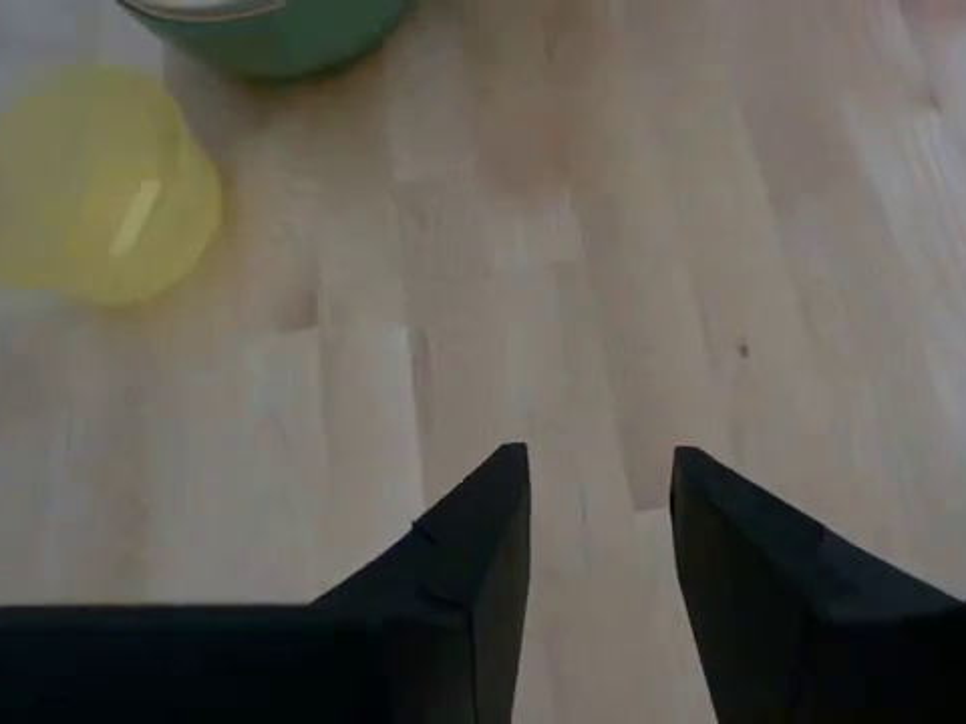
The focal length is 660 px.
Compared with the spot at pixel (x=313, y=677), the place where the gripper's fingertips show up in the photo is higher.
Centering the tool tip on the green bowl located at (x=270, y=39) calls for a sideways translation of 5.1 inches left.
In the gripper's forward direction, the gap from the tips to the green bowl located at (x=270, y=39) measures 9.1 inches.
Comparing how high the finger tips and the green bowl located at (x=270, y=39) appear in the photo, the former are lower.
